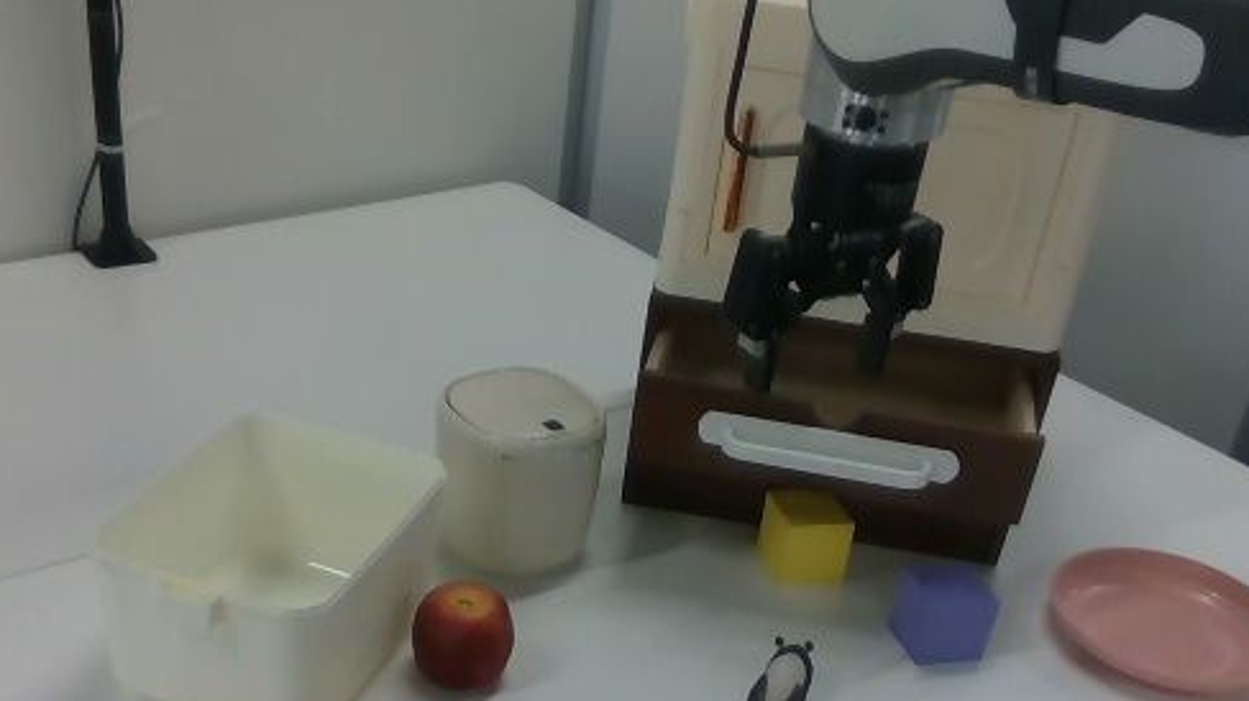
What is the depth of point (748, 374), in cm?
98.9
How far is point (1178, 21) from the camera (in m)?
0.646
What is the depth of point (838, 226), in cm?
93.0
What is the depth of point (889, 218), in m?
0.927
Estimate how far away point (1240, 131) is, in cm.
65.0
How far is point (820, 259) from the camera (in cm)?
95.4
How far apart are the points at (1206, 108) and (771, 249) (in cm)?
31.5
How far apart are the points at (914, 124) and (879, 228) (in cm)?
6.6
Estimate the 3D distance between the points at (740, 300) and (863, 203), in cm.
9.6
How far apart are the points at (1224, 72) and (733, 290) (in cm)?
36.2
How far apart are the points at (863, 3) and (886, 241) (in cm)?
24.6
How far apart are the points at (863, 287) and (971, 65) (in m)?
0.269
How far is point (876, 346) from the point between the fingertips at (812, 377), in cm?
4.8
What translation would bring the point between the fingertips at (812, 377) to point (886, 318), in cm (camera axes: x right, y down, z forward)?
4.7, -3.7, -0.7
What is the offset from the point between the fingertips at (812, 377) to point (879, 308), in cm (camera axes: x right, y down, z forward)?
4.3, -4.5, -0.2
